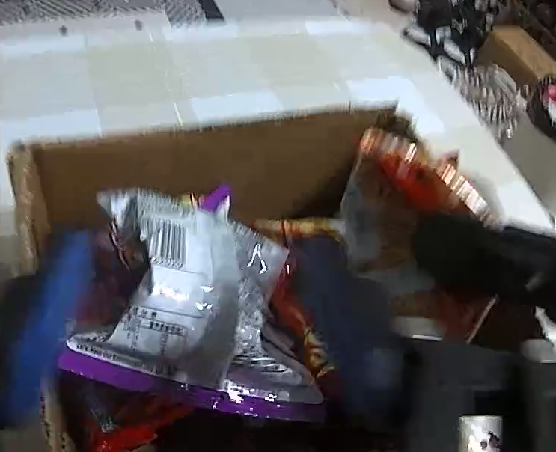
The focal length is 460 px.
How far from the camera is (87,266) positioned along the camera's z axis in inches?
4.04

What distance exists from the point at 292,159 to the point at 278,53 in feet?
0.627

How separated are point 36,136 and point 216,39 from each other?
0.168 m

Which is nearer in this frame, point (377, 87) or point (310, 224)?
point (310, 224)

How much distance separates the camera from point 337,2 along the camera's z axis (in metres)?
1.660

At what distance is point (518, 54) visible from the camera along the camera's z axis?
4.545 ft

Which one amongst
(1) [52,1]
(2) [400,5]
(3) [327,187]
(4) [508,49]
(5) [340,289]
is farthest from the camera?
(2) [400,5]

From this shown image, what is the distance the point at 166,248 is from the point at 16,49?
13.70 inches

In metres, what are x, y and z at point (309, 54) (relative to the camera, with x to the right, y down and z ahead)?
(0.029, -0.142, 0.366)

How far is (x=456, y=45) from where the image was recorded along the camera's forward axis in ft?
5.251

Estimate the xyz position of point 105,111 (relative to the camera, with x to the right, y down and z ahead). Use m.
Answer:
(-0.137, -0.089, 0.338)

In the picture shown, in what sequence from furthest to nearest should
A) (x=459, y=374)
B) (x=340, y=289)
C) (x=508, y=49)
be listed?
(x=508, y=49), (x=340, y=289), (x=459, y=374)

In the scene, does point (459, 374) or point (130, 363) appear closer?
point (459, 374)

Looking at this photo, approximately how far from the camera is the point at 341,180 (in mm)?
230

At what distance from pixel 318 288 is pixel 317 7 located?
1704 mm

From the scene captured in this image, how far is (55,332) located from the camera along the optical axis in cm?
8.4

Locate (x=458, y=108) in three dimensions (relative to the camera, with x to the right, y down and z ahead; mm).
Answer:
(161, -94, 373)

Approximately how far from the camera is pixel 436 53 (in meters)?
1.571

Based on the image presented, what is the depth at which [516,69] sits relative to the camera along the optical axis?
140.2 cm

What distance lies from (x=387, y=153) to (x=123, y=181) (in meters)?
0.114

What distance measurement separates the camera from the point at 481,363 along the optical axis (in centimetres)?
7.8

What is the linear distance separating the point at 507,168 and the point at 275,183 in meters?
0.244
